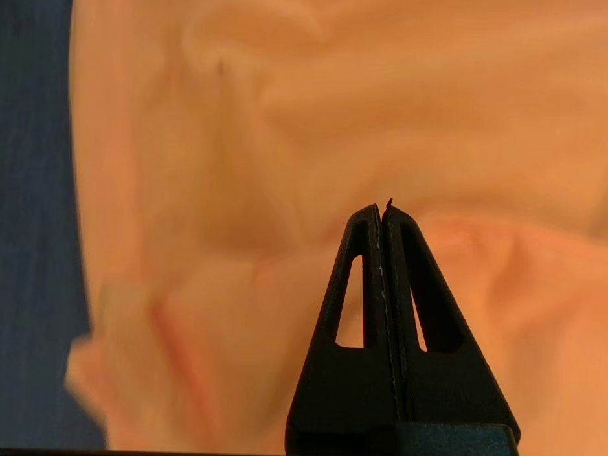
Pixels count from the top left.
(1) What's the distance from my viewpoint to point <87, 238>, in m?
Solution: 0.151 meters.
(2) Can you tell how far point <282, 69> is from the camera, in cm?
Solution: 15.8 centimeters.
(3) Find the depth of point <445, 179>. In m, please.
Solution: 0.159 meters.
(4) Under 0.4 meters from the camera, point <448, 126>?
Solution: Yep.
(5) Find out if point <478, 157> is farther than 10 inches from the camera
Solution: Nope.
